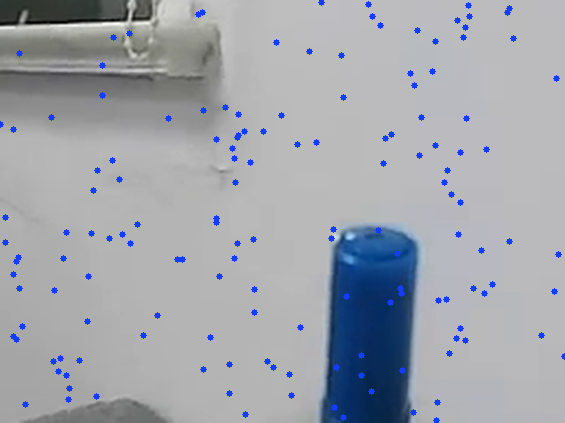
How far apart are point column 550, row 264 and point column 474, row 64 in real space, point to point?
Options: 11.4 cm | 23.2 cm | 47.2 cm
11.4 cm
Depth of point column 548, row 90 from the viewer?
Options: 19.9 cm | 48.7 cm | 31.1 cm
48.7 cm
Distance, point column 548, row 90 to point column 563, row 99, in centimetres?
1.0 cm.
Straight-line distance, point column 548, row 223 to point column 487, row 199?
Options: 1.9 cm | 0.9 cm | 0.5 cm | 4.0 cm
4.0 cm
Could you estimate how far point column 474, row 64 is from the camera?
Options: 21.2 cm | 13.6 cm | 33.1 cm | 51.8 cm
51.8 cm
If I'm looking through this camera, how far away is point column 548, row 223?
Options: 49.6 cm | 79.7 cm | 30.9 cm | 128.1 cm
49.6 cm
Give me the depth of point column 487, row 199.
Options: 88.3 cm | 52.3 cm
52.3 cm
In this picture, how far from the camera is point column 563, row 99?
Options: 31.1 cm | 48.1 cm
48.1 cm
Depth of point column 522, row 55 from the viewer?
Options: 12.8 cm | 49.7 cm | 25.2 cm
49.7 cm
